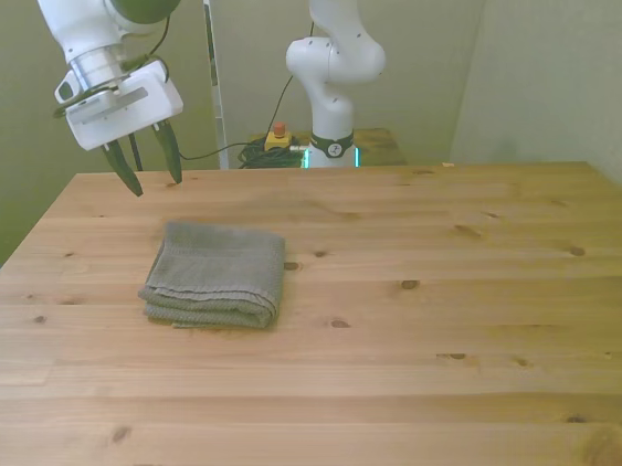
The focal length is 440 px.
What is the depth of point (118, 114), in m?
0.663
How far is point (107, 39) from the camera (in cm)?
62.7
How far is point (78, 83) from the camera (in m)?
0.637
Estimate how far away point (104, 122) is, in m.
0.678
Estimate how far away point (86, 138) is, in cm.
70.3
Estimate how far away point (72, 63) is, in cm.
62.5
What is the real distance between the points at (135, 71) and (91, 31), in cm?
7.7
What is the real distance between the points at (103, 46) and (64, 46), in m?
0.056
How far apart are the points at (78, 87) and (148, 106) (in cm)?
10.7
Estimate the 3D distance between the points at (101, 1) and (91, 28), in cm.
4.8
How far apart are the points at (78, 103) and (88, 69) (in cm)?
7.0
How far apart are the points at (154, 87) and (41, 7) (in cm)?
18.9
